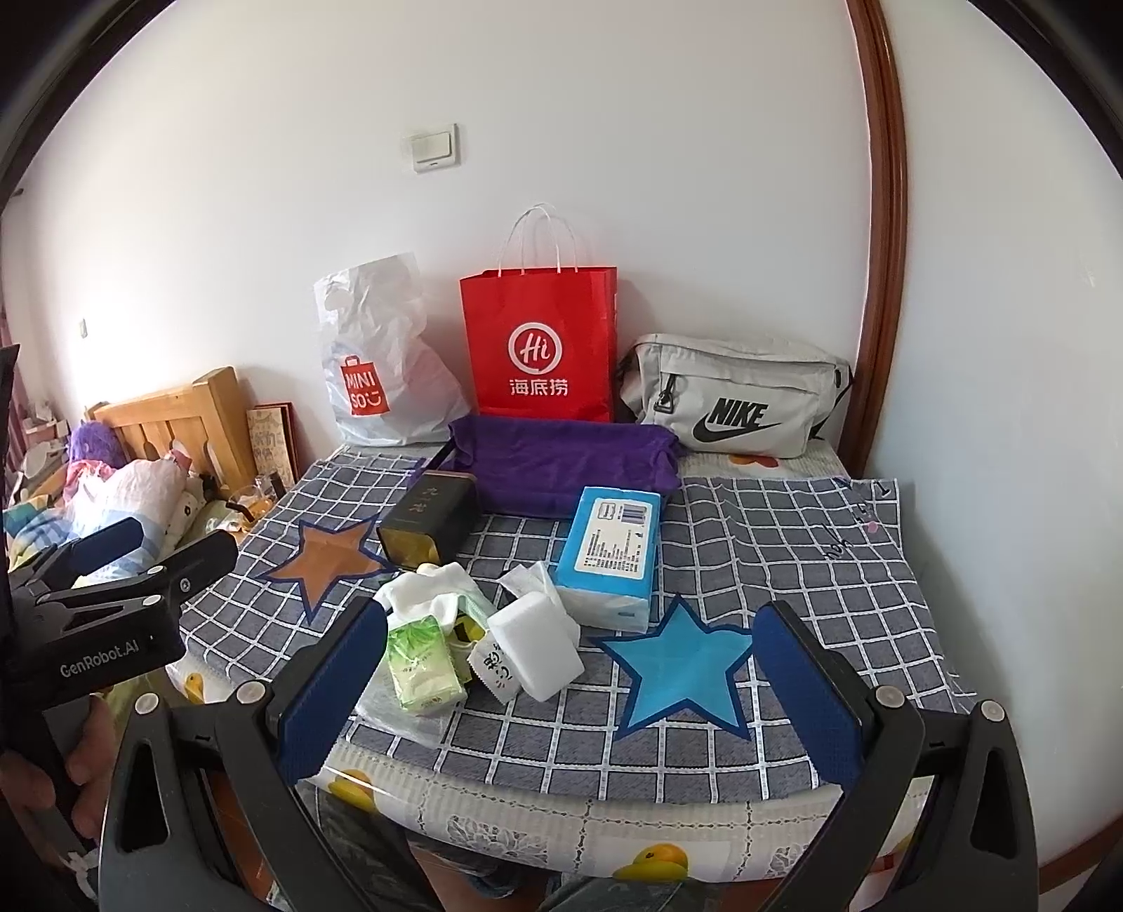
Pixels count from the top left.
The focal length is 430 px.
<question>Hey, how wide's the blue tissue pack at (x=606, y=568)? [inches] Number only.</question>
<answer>3</answer>
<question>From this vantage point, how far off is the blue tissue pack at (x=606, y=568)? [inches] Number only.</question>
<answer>15</answer>
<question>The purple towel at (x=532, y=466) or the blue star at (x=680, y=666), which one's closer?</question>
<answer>blue star</answer>
